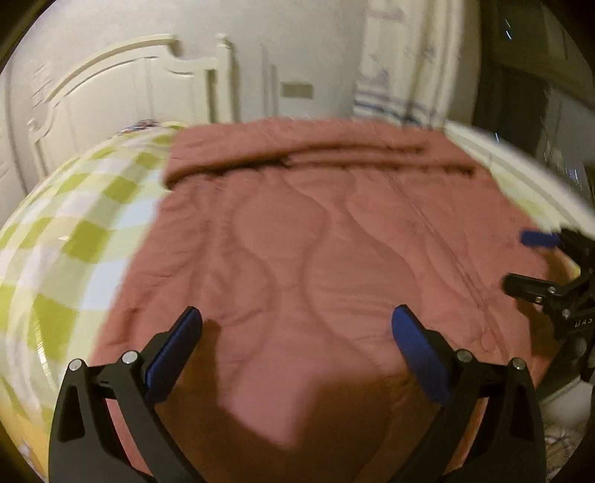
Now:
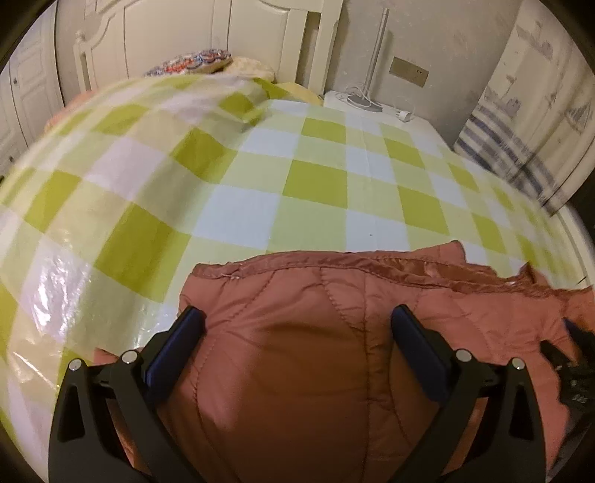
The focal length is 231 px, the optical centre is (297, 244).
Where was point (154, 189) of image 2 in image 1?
[126, 171]
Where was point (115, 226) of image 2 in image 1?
[111, 180]
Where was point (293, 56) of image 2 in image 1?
[204, 110]
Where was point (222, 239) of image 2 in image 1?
[158, 181]
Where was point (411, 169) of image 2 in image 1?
hidden
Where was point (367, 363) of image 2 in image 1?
[207, 174]
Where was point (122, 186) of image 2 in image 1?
[112, 170]
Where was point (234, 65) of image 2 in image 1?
[161, 126]
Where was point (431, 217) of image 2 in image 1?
hidden
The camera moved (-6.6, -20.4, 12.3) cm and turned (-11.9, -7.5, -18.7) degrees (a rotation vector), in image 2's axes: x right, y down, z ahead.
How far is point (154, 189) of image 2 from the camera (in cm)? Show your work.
Match in image 1: (126, 171)
Lens distortion: too large to triangulate
Depth ≈ 14.3 cm
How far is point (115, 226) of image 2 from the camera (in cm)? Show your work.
Match in image 1: (111, 180)
Lens distortion: too large to triangulate
Depth ≈ 11.4 cm
